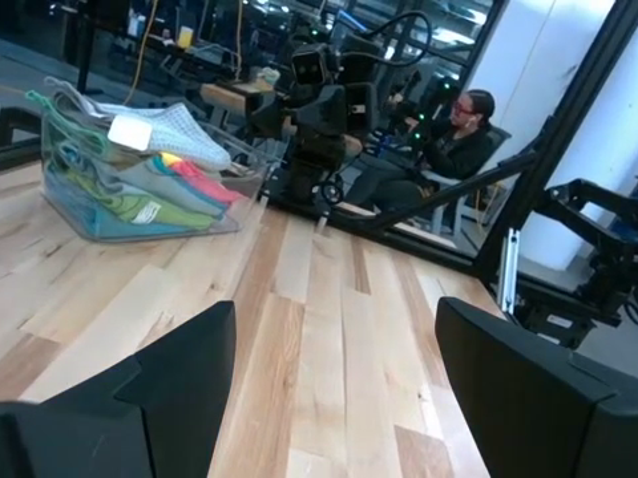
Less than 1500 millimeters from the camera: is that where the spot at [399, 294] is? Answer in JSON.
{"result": true}
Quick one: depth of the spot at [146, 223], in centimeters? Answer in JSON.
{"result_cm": 47.2}
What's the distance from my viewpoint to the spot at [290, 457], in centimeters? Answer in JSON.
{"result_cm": 29.2}
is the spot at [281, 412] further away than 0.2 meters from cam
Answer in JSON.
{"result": true}
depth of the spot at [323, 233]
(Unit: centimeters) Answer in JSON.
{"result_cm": 71.9}
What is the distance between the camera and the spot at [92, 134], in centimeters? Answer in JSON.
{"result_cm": 40.4}
